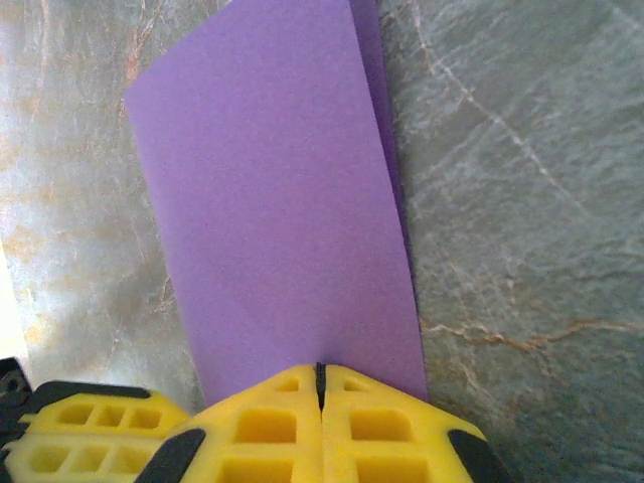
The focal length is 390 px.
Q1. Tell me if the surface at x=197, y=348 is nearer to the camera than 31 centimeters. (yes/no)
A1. Yes.

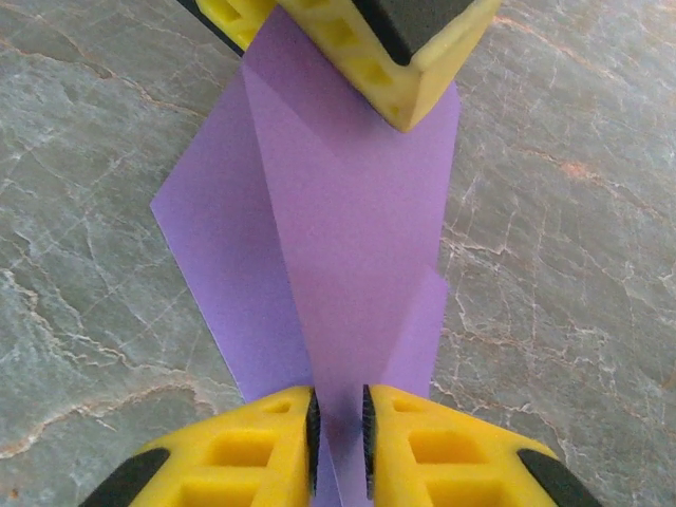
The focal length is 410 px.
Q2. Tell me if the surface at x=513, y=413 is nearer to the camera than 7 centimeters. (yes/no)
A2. No.

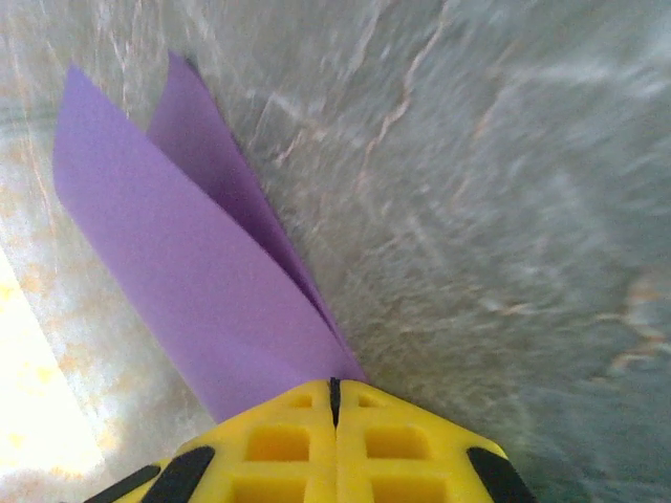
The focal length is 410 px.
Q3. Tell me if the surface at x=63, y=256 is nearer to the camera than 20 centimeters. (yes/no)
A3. No.

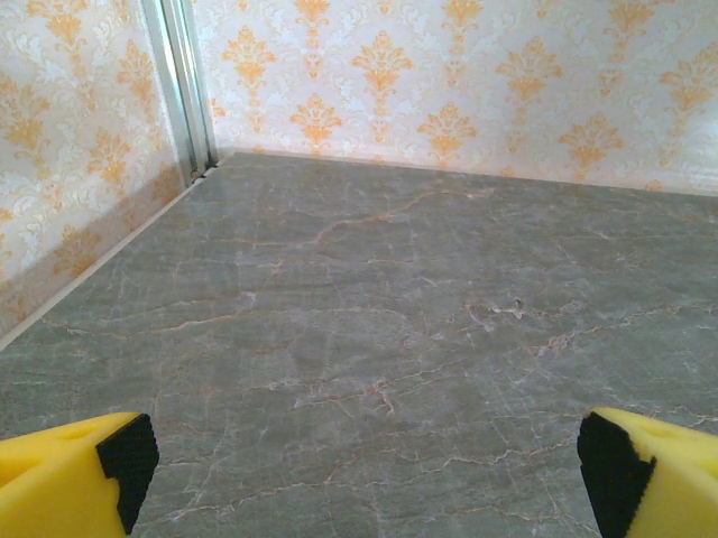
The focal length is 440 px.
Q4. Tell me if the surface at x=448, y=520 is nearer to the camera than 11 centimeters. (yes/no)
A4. No.

